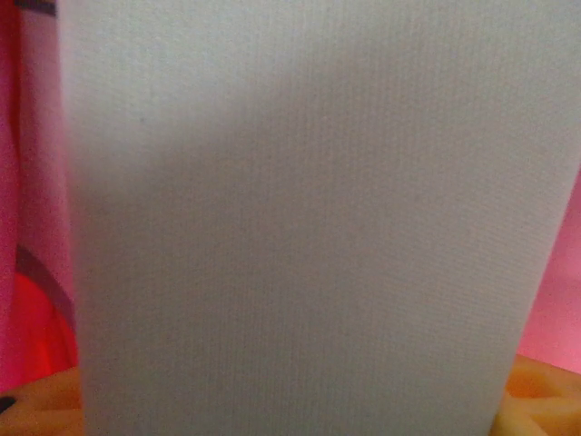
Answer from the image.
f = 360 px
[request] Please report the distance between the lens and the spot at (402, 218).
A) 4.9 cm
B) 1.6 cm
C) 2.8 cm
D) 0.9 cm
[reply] A
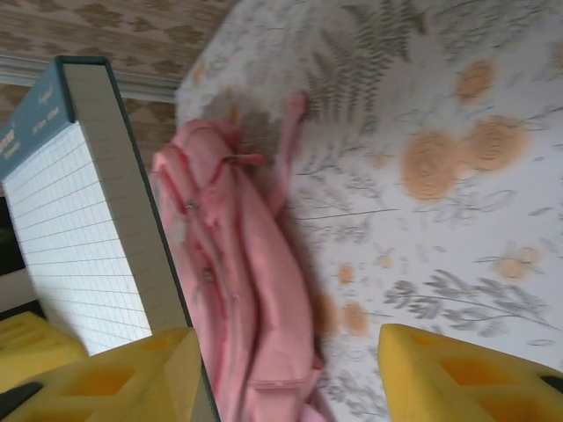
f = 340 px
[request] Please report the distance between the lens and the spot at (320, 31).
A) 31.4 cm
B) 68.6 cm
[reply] A
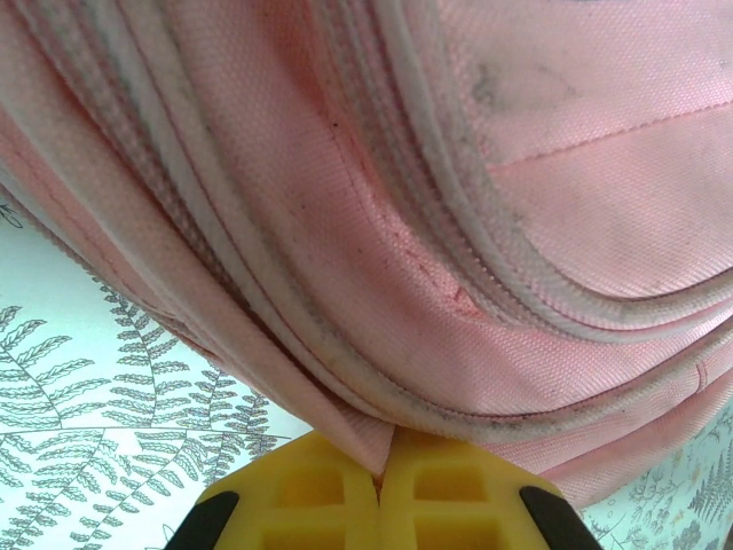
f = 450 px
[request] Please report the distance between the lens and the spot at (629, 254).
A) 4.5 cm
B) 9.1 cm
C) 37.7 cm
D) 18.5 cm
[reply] B
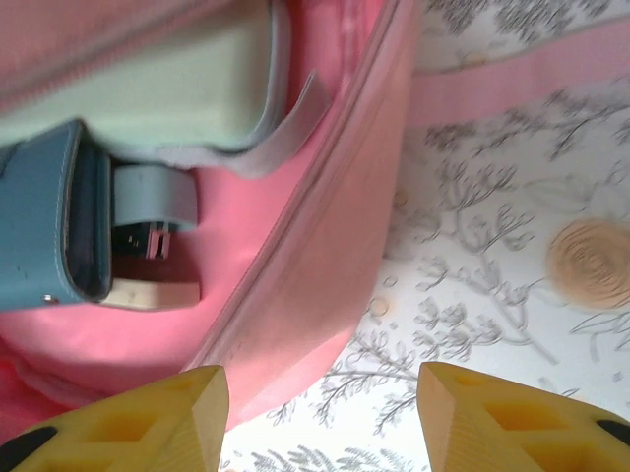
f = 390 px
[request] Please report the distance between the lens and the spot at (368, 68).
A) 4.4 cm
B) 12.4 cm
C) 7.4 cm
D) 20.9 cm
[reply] B
